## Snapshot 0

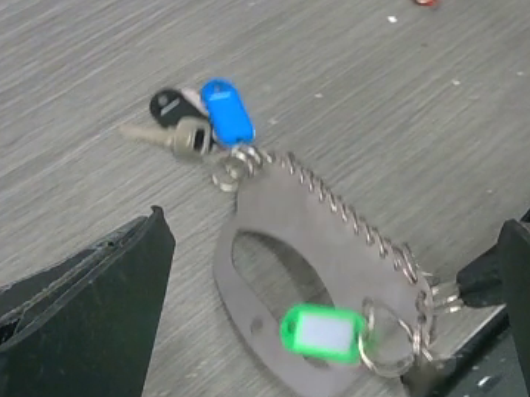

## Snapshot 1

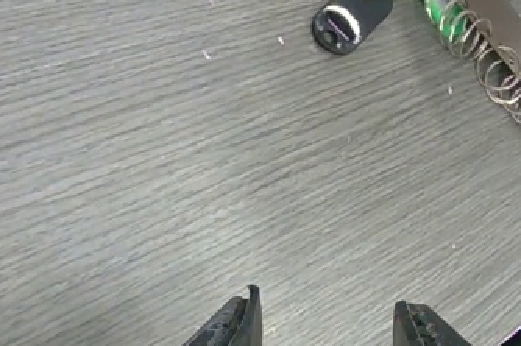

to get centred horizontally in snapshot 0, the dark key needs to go right.
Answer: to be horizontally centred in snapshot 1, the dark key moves left.
